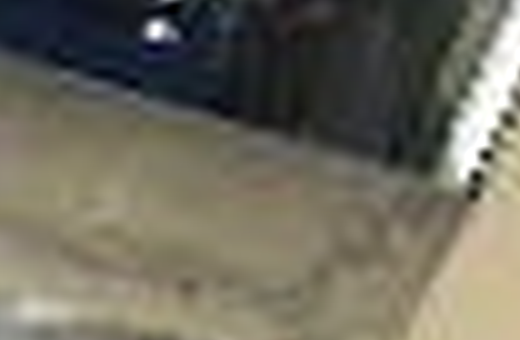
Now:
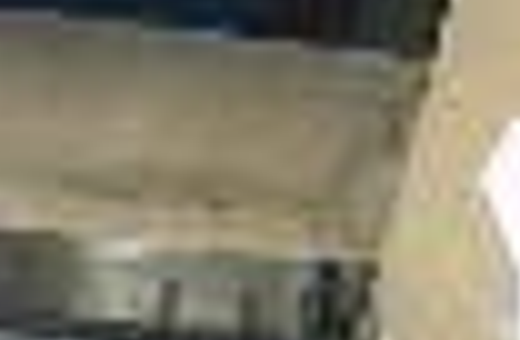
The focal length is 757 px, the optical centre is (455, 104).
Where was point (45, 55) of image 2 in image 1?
[29, 102]
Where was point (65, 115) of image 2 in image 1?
[40, 166]
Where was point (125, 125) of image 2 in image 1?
[100, 187]
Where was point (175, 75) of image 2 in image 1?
[158, 146]
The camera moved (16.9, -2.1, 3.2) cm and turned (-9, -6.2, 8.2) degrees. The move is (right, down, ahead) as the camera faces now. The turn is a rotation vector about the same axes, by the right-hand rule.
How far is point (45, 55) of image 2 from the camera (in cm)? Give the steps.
Match in image 1: (29, 102)
Lens distortion: too large to triangulate
Depth by eye ≈ 174.7 cm
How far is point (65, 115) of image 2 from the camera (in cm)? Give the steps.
Match in image 1: (40, 166)
Lens distortion: too large to triangulate
Depth by eye ≈ 171.1 cm
